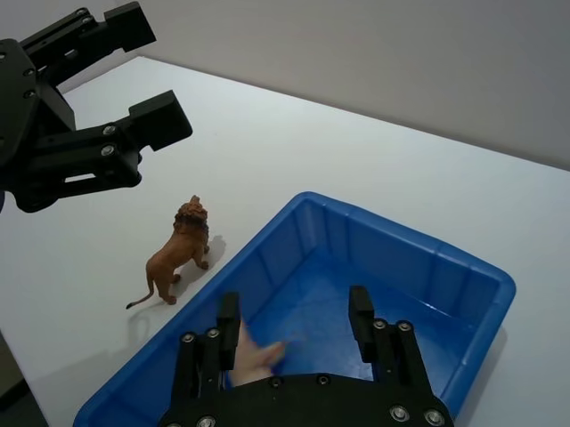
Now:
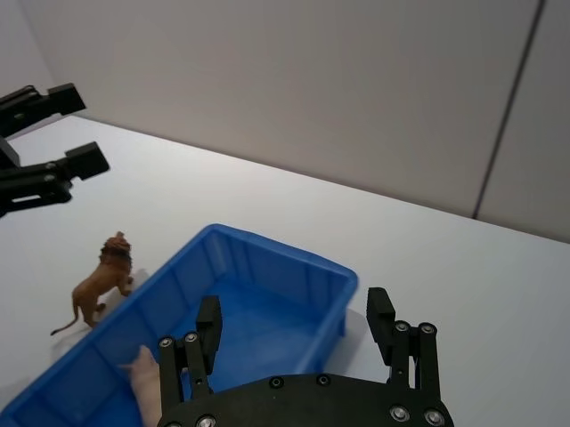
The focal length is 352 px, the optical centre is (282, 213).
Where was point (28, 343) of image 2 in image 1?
[106, 313]
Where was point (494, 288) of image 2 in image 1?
out of view
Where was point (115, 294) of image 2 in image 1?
[190, 265]
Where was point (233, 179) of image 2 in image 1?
[319, 129]
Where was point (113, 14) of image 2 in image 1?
out of view
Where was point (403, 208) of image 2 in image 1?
[548, 173]
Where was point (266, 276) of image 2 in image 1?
[370, 259]
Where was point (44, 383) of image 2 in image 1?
[119, 384]
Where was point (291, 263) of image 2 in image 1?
[411, 251]
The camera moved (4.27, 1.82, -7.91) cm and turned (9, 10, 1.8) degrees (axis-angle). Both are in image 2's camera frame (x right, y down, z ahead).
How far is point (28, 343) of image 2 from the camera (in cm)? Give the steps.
Match in image 1: (106, 313)
Lens distortion: small
Without the rotation = (106, 313) rotated by (-9, -10, -1.8) degrees = (10, 400)
Disparity in y = 400 - 343 = 57 px
Pixels from centre = 400 - 213 = 187 px
Depth = (focal length * move down - pixels from centre * move ahead) / disparity = (352 * 1.82 - 187 * (-7.91)) / 57 = (640.64 - (-1479.17)) / 57 = 2119.81 / 57 = 37.2 cm
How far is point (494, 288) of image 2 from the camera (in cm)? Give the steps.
Match in image 1: out of view, so can't triangulate
Estimated depth ≈ 37.7 cm
